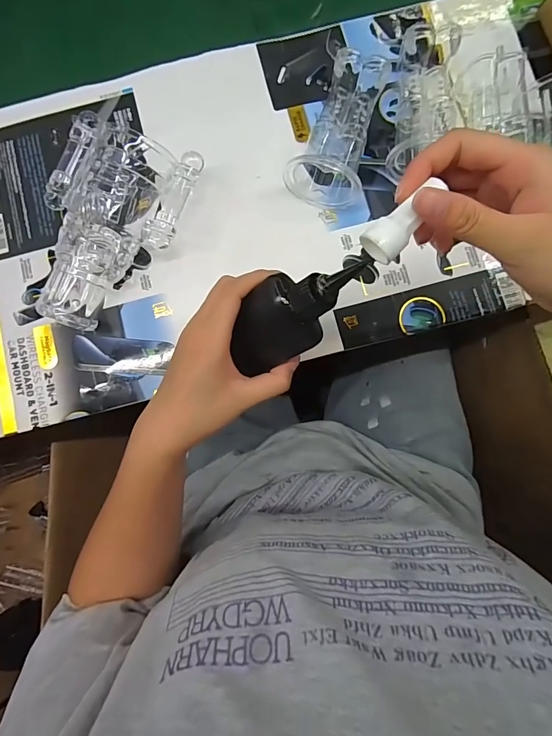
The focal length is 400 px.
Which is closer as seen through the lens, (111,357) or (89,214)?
(89,214)

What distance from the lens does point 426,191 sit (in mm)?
184

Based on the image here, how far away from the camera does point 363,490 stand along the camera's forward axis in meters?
0.38

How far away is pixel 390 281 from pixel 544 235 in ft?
0.67

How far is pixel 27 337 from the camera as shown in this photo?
0.38 m

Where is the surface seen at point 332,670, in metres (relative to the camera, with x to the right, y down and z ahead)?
(0.029, 0.155, 0.231)

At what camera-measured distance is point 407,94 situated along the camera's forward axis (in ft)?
1.23

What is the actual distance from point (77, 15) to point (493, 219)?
0.95 meters

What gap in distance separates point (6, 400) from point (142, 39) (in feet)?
2.77

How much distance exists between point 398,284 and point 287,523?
23.9 cm

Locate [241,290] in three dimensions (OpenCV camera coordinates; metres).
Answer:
(-0.024, -0.055, 0.266)

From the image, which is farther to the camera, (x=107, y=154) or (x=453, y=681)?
(x=107, y=154)

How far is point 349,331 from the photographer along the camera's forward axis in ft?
1.26

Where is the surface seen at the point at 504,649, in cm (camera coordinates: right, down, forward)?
(12.2, 14.8, 24.0)

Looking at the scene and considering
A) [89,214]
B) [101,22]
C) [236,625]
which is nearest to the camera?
[236,625]

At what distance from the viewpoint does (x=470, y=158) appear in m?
0.20

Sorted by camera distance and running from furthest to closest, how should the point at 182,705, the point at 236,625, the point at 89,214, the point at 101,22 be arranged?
1. the point at 101,22
2. the point at 89,214
3. the point at 236,625
4. the point at 182,705

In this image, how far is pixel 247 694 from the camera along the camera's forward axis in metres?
0.23

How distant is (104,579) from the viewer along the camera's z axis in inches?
13.45

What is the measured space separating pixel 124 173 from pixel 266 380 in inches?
8.70

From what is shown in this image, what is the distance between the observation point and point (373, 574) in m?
0.28

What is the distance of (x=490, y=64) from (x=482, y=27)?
9.0 cm
